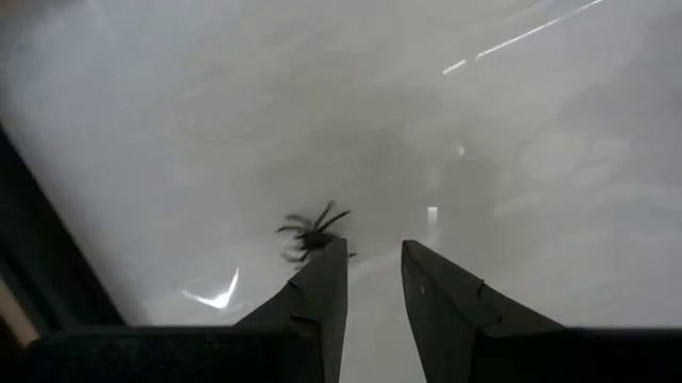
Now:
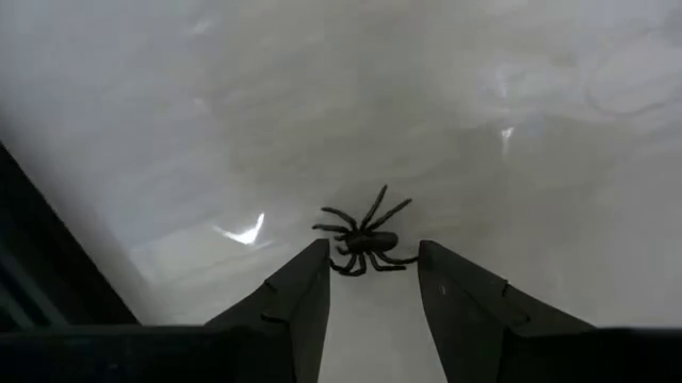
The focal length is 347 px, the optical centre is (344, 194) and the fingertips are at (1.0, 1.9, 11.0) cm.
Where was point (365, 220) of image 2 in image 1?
[317, 222]
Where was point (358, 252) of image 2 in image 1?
[312, 248]
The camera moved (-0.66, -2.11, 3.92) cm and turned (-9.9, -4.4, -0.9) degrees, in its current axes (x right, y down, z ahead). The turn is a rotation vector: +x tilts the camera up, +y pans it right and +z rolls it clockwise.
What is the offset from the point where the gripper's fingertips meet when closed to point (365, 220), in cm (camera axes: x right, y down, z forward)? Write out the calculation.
In image 1: (317, 222)
Lens distortion: small
With the camera's turn undone = (317, 222) rotated by (9.9, 4.4, 0.9) degrees = (344, 162)
Disparity in y = 162 - 220 = -58 px
Pixels from centre = 162 - 194 = -32 px
Depth = (focal length · move down - pixels from centre · move ahead) / disparity = (347 · (-2.11) - (-32) · 3.92) / (-58) = (-732.17 - (-125.44)) / (-58) = -606.73 / (-58) = 10.5 cm
Right of the camera = (x - centre x) · depth / focal length = (365 - 344) · 10.5 / 347 = 0.6 cm
Down from the camera = (y - centre y) · depth / focal length = (220 - 194) · 10.5 / 347 = 0.8 cm
From the fingertips = (right, down, depth) - fingertips = (0.6, 0.8, 10.5) - (1.0, 1.9, 11.0) = (-0.4, -1.1, -0.5) cm
Between the fingers? maybe
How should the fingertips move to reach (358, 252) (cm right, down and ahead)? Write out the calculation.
In image 1: (312, 248)
Lens distortion: small
With the camera's turn undone = (312, 248) rotated by (9.9, 4.4, 0.9) degrees = (339, 187)
Disparity in y = 187 - 252 = -65 px
Pixels from centre = 187 - 194 = -7 px
Depth = (focal length · move down - pixels from centre · move ahead) / disparity = (347 · (-2.11) - (-7) · 3.92) / (-65) = (-732.17 - (-27.44)) / (-65) = -704.73 / (-65) = 10.8 cm
Right of the camera = (x - centre x) · depth / focal length = (358 - 344) · 10.8 / 347 = 0.4 cm
Down from the camera = (y - centre y) · depth / focal length = (252 - 194) · 10.8 / 347 = 1.8 cm
From the fingertips = (right, down, depth) - fingertips = (0.4, 1.8, 10.8) - (1.0, 1.9, 11.0) = (-0.6, -0.1, -0.2) cm
Between the fingers? yes
